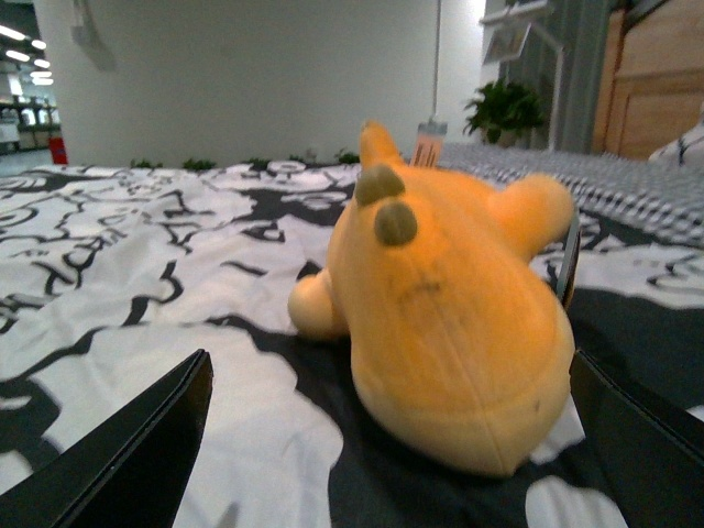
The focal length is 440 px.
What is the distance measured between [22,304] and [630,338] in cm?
46.9

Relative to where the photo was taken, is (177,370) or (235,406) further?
(235,406)

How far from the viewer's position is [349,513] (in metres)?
0.159

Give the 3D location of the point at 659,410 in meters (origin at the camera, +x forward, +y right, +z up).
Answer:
(0.077, 0.055, -0.025)

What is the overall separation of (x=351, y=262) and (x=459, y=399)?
7.0 centimetres

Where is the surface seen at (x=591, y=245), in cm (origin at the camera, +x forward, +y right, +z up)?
(49.2, 27.1, 2.6)

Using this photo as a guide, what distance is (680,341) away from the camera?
0.279 meters

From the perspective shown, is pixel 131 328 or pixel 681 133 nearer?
pixel 131 328

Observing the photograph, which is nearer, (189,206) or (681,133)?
(189,206)

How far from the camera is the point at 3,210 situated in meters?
0.738

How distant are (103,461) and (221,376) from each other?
0.177 meters

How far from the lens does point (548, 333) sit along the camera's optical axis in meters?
0.161

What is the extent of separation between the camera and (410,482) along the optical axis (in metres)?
0.176

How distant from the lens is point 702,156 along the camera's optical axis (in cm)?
114.4

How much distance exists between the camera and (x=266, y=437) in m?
0.192

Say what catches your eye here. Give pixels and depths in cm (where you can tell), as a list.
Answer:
- orange-yellow plush toy (451,314): 15.8 cm
- black-and-white bed cover (143,286): 39.8 cm
- wooden headboard (655,83)

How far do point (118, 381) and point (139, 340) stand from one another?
48mm

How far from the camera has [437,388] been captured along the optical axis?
0.519 ft
